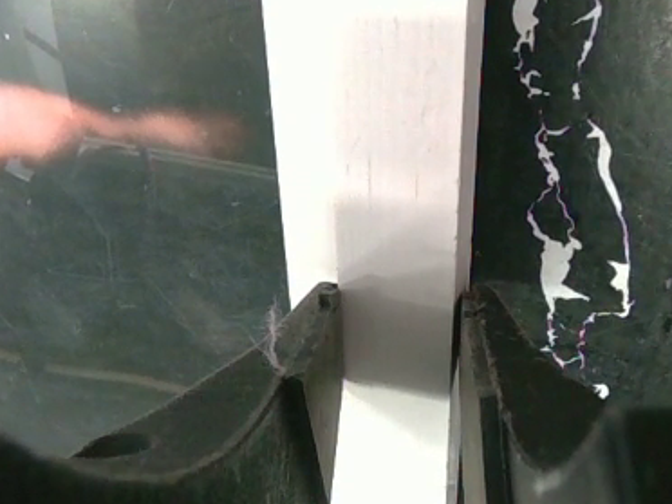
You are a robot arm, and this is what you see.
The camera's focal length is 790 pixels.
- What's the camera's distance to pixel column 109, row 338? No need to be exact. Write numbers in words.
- one hundred ninety-nine millimetres
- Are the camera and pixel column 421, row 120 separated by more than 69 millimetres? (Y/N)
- Y
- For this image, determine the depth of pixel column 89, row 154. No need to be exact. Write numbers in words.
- one hundred sixty-six millimetres
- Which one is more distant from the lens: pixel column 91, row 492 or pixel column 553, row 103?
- pixel column 553, row 103
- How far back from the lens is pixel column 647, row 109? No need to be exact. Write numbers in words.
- one hundred twenty-eight millimetres
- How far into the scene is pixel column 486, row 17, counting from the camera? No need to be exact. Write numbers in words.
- one hundred twenty-seven millimetres
